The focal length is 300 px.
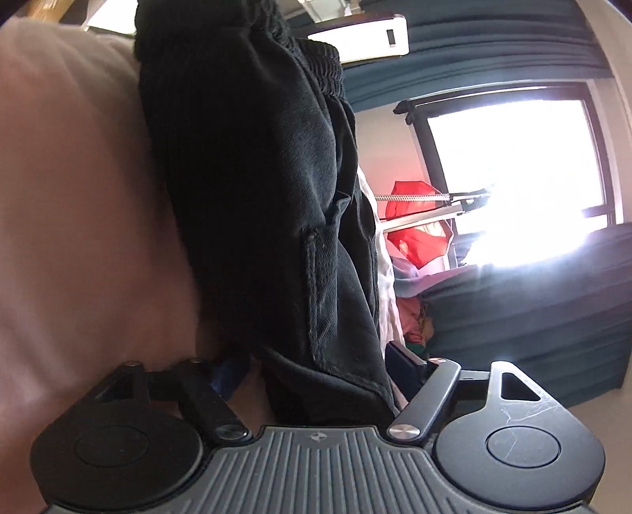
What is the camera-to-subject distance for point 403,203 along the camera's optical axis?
1.246 m

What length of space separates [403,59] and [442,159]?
26.13 inches

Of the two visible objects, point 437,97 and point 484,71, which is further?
point 437,97

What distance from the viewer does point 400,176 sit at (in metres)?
1.583

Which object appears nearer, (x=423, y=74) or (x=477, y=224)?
(x=423, y=74)

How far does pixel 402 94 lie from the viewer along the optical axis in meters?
1.369

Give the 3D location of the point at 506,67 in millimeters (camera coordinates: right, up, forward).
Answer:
(1076, 1201, 1122)

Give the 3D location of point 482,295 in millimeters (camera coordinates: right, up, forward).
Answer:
(903, -107, 1477)

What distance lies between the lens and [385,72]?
4.329 ft

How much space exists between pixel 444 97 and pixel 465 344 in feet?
5.114

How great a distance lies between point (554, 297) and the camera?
4.658 feet

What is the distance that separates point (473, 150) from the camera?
60.84 inches

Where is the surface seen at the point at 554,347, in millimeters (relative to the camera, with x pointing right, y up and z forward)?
(1602, -486, 1507)

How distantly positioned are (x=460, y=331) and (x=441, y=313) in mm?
202

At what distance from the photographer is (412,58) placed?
1254 millimetres

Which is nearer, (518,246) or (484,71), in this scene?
(484,71)

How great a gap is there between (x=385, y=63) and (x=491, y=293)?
4.657ft

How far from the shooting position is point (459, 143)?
1.559 m

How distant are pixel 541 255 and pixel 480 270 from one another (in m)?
0.415

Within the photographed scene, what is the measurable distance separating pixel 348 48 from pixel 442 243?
3.150ft

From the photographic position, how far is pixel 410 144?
59.86 inches
